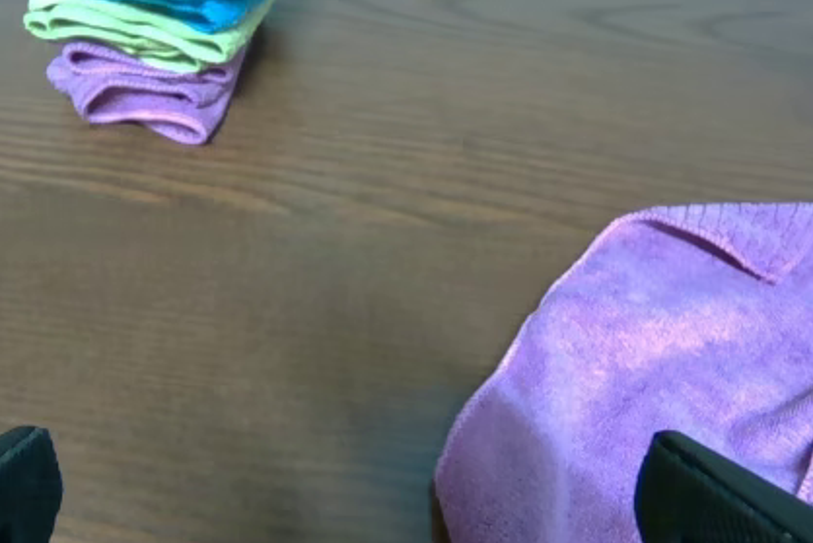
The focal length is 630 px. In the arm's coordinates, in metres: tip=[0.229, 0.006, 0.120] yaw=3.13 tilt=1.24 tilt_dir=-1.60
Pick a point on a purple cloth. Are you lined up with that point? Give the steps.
Purple cloth: at (119, 90)
Where the gripper would land if lowered straight down: below the image
Offset right in the image ≈ -0.121 m
Offset up in the image ≈ 0.262 m
Image right, in the arm's axes = (cos(yaw), sin(yaw)) = (cos(3.13), sin(3.13)) = (-1.000, 0.012)
Image up, in the arm's axes = (-sin(yaw), cos(yaw)) = (-0.012, -1.000)
Move = offset right · image right + offset up · image up = -0.121 · (-1.000, 0.012) + 0.262 · (-0.012, -1.000) = (0.118, -0.263) m
New position = tip + move = (0.229, 0.006) + (0.118, -0.263) = (0.347, -0.257) m
Distance to move = √(0.118² + (-0.263)²) = 0.288 m
Lined up (within 0.02 m)? 0.288 ≥ 0.02, so no
